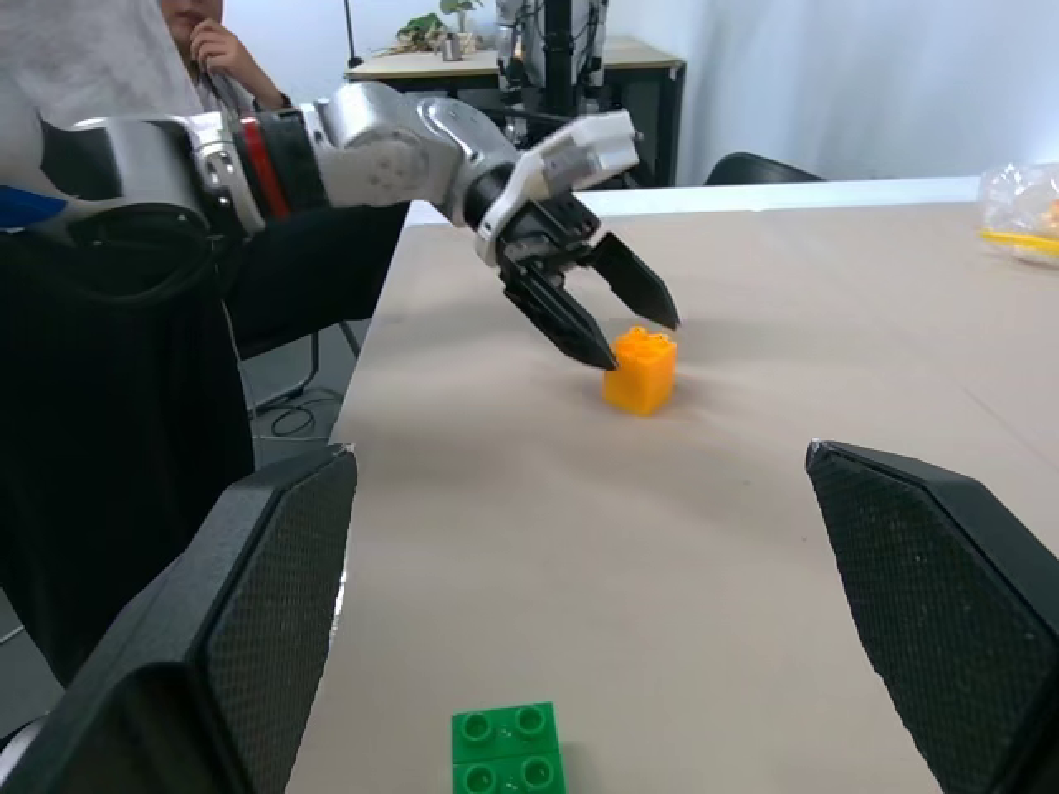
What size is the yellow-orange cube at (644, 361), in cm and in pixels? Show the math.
Actual span ≈ 4.5 cm
Edge pixels: (630, 410), (653, 334)
Span in the image = sqrt((653 - 630)^2 + (410 - 334)^2) = 79 px
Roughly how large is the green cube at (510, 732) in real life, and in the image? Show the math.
Actual span ≈ 2.9 cm
Edge pixels: (453, 739), (554, 727)
Span in the image = sqrt((554 - 453)^2 + (739 - 727)^2) = 102 px
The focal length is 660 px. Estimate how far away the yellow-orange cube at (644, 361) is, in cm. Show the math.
Depth = focal length * actual span / span in the image = 660 * 4.5 / 79 = 37.6 cm
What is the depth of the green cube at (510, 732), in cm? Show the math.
Depth = focal length * actual span / span in the image = 660 * 2.9 / 102 = 18.8 cm
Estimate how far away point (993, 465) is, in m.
0.330
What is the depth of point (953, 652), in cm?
7.0
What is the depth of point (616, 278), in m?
0.415
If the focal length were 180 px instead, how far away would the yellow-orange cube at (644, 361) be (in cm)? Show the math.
Depth = focal length * actual span / span in the image = 180 * 4.5 / 79 = 10.3 cm
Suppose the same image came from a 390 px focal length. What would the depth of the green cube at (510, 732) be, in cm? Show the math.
Depth = focal length * actual span / span in the image = 390 * 2.9 / 102 = 11.1 cm
